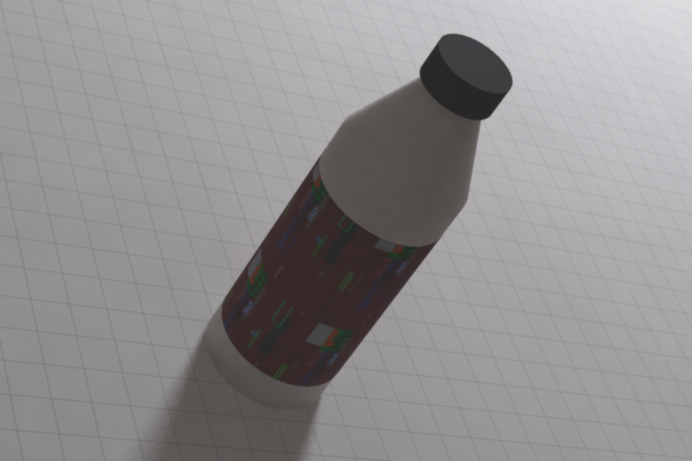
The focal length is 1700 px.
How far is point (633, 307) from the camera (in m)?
0.841
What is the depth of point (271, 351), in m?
0.645
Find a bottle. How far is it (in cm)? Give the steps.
Pixel: (357, 229)
Opposite edges: (304, 179), (423, 260)
Size in pixels = sqrt((423 - 304)**2 + (260 - 179)**2) = 144 px
True size ~ 5.2 cm
Depth = focal length * true size / size in pixels = 1700 * 5.2 / 144 = 61.4 cm
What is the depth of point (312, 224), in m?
0.616
